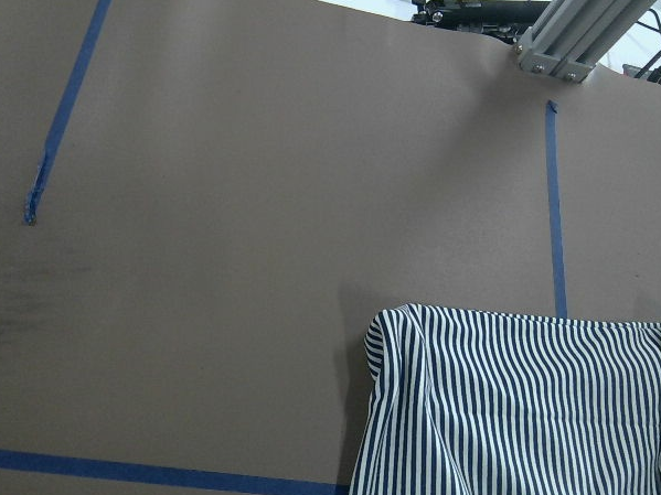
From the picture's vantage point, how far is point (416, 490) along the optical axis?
0.321 meters

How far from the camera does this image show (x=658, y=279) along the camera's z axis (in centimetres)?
42.7

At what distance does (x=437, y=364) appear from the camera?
36.1 cm

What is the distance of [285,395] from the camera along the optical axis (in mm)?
341

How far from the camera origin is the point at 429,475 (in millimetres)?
324

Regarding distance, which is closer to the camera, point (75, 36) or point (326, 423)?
point (326, 423)

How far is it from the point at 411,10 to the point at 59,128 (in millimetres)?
441

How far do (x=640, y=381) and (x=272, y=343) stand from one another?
273mm

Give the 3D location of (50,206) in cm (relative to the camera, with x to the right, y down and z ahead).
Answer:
(-19.3, -2.8, 35.7)

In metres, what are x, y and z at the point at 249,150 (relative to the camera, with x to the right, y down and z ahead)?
(-0.063, -0.076, 0.400)

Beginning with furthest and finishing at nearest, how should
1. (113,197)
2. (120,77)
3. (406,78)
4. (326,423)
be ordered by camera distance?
(406,78), (120,77), (113,197), (326,423)

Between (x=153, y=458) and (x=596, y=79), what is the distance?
501 mm

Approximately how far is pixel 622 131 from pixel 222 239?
1.255ft

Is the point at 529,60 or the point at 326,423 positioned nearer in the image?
the point at 326,423

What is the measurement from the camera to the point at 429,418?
13.28 inches

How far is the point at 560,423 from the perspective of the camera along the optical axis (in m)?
0.360

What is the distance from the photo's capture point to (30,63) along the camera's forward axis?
39.2 centimetres

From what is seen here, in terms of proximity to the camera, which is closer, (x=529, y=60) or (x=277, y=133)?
(x=277, y=133)

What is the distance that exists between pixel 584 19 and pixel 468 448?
1.149ft

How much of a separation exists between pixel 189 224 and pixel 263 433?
15.4 centimetres

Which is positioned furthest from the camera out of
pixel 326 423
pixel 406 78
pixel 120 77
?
pixel 406 78

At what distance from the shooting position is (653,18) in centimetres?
69.6

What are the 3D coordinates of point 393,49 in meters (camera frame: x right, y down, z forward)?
(0.057, -0.179, 0.463)
